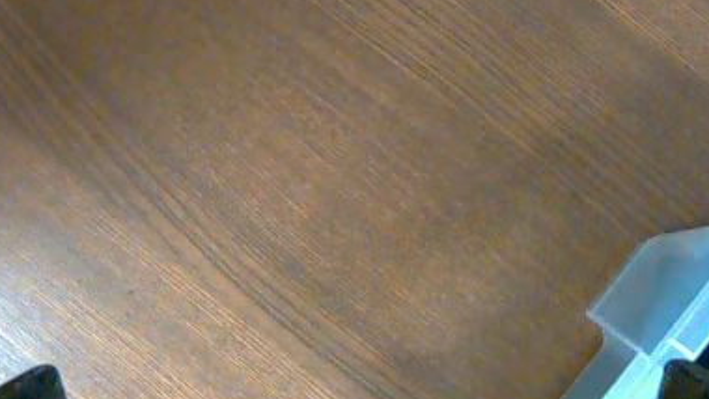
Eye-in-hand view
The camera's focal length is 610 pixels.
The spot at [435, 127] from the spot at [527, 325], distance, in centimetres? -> 12.7 cm.
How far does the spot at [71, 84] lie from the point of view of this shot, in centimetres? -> 36.6 cm.
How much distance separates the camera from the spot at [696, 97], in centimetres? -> 35.3 cm.
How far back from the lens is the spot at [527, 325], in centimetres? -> 35.1 cm.
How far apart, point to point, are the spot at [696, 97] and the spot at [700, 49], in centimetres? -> 3.0 cm.
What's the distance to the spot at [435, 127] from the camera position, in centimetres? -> 35.8 cm.
